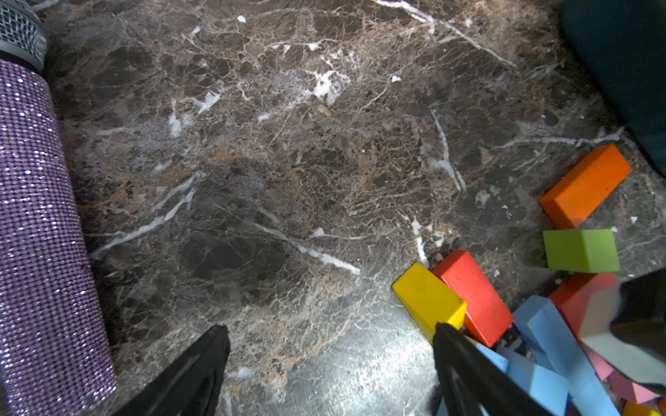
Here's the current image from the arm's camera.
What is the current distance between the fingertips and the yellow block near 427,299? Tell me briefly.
The yellow block near 427,299 is 9.7 cm away.
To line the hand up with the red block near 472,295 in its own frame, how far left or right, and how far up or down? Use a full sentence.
It's 10.6 cm right and 4.6 cm down in the gripper's frame.
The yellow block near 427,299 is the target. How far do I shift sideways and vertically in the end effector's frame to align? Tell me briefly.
You'd move 6.9 cm right and 4.2 cm down.
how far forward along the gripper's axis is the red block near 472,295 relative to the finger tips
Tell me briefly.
Still 6.1 cm.
